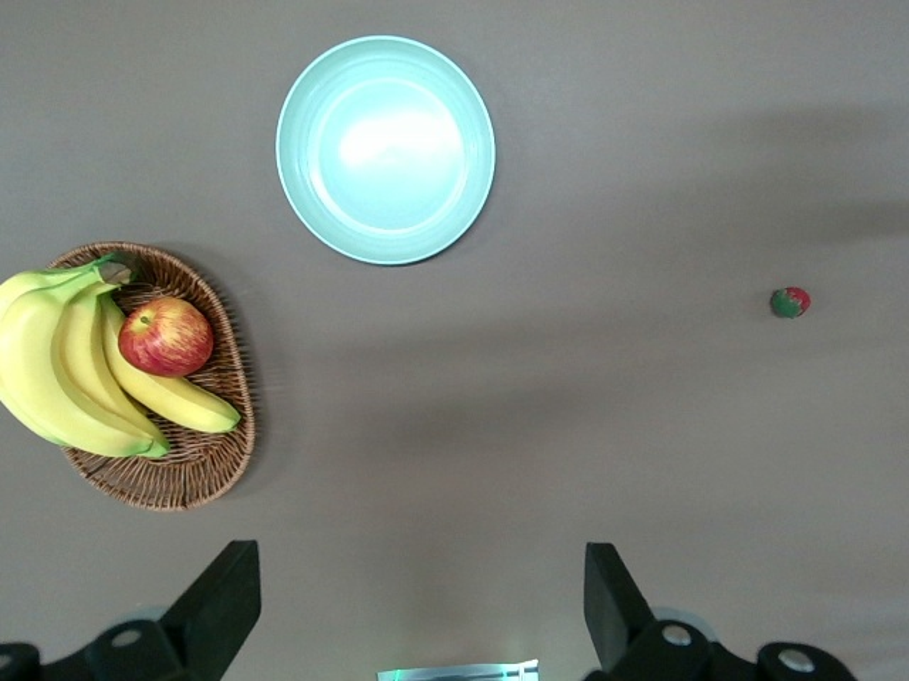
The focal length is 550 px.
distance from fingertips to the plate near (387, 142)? It's 434 mm.
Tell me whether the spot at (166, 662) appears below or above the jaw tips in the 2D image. The spot at (166, 662) appears below the jaw tips in the 2D image.
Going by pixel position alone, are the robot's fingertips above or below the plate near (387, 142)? In the photo, the robot's fingertips are below the plate near (387, 142).
